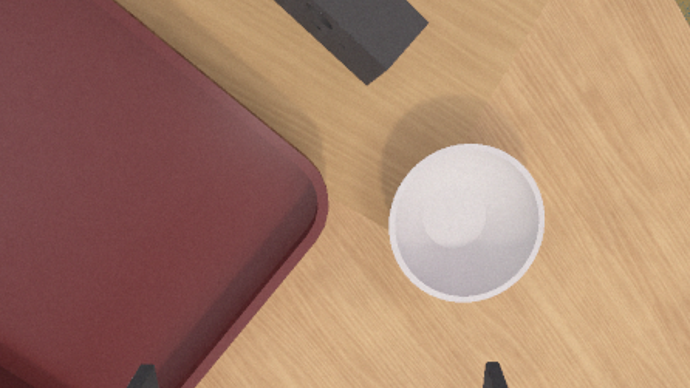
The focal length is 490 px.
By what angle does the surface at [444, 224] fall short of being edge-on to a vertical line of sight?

90 deg

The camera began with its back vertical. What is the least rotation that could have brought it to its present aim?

82 deg

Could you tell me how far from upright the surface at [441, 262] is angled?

51 deg

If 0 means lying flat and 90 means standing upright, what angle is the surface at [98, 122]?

0 deg

